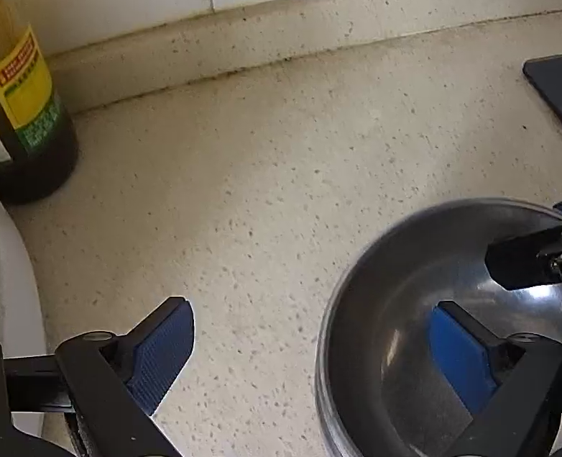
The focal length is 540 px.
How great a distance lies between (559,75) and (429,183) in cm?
15.3

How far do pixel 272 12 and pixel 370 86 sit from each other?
0.271 feet

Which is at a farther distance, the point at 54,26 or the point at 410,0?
the point at 410,0

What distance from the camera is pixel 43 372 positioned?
9.4 cm

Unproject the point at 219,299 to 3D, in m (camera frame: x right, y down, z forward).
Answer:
(-0.031, 0.036, 0.271)

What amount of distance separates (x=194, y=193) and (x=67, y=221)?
78mm

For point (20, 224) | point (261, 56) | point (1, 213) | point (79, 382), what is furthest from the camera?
point (261, 56)

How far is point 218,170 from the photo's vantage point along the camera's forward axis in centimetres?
31.6

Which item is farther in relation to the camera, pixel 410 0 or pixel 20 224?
pixel 410 0

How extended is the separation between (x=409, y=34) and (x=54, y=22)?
0.256 meters

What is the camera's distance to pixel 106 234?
0.294 meters

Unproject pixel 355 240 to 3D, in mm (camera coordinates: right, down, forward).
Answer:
(40, 6, 287)

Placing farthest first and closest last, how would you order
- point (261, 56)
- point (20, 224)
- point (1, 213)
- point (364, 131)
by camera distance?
point (261, 56) → point (364, 131) → point (20, 224) → point (1, 213)

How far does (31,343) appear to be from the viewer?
0.735 ft

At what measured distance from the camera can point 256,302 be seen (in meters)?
0.269

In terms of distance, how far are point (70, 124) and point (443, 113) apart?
0.787ft

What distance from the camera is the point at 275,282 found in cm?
27.5

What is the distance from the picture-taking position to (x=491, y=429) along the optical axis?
6.9 centimetres

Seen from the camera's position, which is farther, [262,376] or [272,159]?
[272,159]

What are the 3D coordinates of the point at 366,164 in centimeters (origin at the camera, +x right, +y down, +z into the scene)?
(5.1, -3.8, 31.4)

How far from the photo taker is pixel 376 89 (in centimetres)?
34.9

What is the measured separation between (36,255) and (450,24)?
337mm

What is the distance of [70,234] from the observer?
11.58 inches
